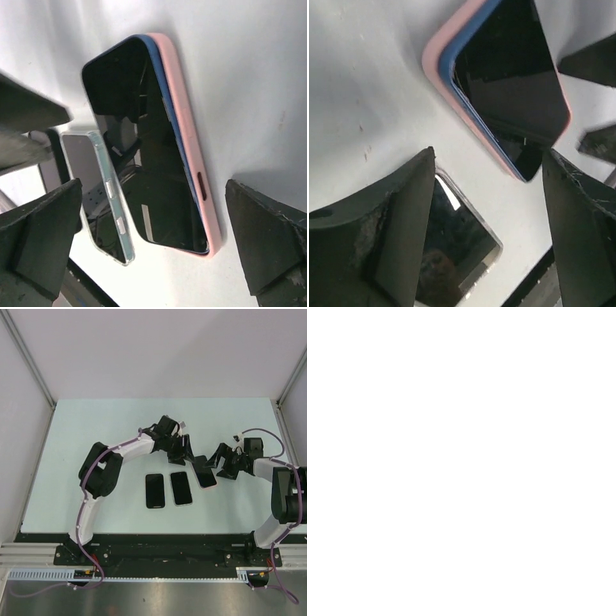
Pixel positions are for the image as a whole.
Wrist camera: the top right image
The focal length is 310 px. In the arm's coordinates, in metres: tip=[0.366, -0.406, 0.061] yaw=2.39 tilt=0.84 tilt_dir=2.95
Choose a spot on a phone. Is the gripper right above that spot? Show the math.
Phone: at (508, 78)
Going straight down, the gripper lands at: (432, 123)
Offset right in the picture: about 0.042 m
Offset up in the picture: about 0.023 m
Picture right, in the arm's axes = (cos(yaw), sin(yaw)) = (cos(2.39), sin(2.39)) = (-0.731, 0.683)
Picture up, in the arm's axes = (-sin(yaw), cos(yaw)) = (-0.683, -0.731)
Move = offset right * picture right + offset up * picture up = 0.042 * (-0.731, 0.683) + 0.023 * (-0.683, -0.731) = (-0.046, 0.012) m
New position = tip + move = (0.366, -0.406) + (-0.046, 0.012) = (0.320, -0.394) m
Length of the move = sqrt((-0.046)^2 + 0.012^2) = 0.048 m
Lined up (within 0.02 m)? 0.048 >= 0.02, so no
